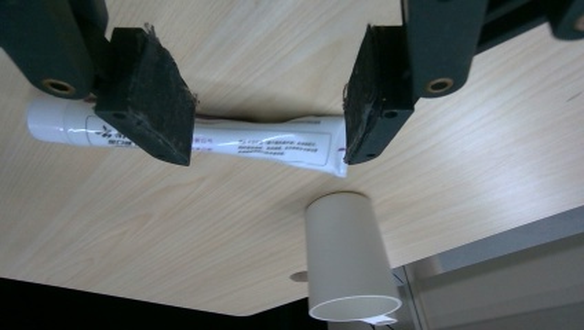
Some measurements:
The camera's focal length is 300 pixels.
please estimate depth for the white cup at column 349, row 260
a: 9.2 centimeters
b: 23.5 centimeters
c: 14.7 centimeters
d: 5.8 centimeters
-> b
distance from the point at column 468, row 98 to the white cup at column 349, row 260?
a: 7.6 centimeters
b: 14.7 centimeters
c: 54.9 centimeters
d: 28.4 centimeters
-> b
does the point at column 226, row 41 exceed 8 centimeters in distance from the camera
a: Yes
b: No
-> a
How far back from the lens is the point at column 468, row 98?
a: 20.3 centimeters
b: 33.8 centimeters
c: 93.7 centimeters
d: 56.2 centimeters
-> a
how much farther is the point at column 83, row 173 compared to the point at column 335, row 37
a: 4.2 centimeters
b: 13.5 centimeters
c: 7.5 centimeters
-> c
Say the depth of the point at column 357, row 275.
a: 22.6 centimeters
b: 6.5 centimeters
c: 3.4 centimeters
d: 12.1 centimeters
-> a
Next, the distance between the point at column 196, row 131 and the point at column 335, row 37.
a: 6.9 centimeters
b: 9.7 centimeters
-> b
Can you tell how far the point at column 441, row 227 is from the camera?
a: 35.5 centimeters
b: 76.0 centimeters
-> a
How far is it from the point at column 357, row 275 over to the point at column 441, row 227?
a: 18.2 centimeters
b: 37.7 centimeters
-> a
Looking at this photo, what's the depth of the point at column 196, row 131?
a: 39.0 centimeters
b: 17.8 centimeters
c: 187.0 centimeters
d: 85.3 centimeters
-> b
